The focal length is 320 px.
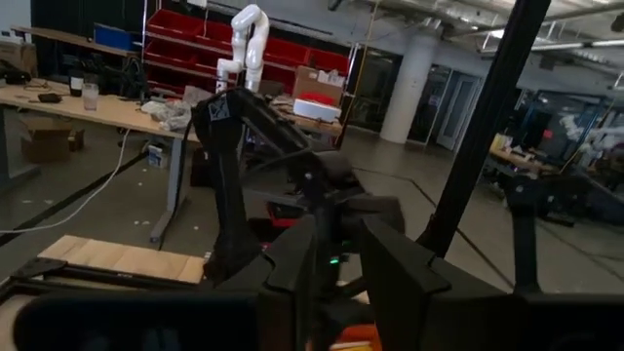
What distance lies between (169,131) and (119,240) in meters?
0.813

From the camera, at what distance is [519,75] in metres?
0.477

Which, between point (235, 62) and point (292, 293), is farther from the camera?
point (235, 62)

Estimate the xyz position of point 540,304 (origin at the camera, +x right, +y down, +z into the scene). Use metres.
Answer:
(0.026, 0.014, 0.035)

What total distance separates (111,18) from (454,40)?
5.430 metres

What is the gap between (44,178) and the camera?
2.595m

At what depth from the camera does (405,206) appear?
382.7 cm

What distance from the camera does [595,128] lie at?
481.5 centimetres

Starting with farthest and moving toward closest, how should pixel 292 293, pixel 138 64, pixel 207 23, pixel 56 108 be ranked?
1. pixel 207 23
2. pixel 138 64
3. pixel 56 108
4. pixel 292 293

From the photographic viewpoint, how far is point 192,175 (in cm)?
315.2

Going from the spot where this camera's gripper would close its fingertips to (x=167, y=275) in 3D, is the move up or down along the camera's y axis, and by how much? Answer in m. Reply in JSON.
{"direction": "down", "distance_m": 0.192}

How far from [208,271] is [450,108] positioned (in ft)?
20.272

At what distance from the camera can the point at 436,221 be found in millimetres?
565

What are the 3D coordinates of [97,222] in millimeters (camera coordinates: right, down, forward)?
(-1534, 315, 2212)

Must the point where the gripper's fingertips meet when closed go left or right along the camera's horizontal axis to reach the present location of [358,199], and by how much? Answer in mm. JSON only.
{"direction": "right", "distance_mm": 45}

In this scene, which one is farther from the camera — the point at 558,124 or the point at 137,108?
the point at 558,124

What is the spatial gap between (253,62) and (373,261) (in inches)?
85.62

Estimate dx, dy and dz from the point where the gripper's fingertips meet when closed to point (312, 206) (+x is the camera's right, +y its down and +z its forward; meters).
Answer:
(-0.012, 0.017, 0.304)

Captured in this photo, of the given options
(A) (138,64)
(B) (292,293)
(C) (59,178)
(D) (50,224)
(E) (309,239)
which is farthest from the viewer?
(A) (138,64)

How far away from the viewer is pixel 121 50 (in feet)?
13.058

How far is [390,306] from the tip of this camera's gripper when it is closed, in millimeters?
34

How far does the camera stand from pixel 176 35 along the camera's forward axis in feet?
13.626

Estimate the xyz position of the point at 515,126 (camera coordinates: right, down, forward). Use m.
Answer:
(3.612, -0.933, 5.617)

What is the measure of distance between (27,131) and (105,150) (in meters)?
0.716

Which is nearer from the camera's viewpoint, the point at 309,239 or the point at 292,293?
the point at 292,293

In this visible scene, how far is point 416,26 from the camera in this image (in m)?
5.502

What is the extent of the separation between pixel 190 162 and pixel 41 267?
9.376ft
